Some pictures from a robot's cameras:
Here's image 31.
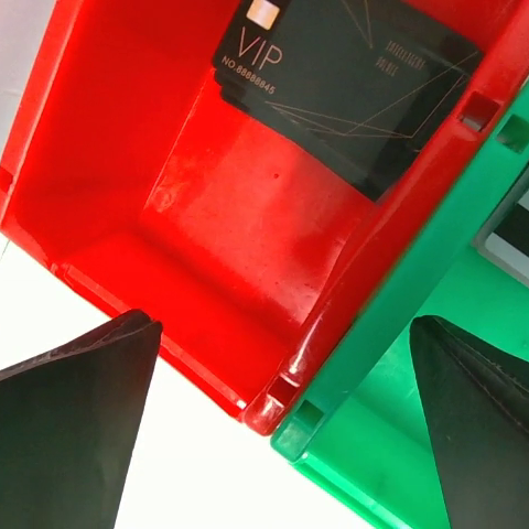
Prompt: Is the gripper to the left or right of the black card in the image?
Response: left

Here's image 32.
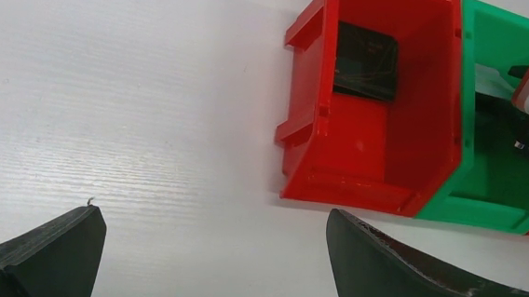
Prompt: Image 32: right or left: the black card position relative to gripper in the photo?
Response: right

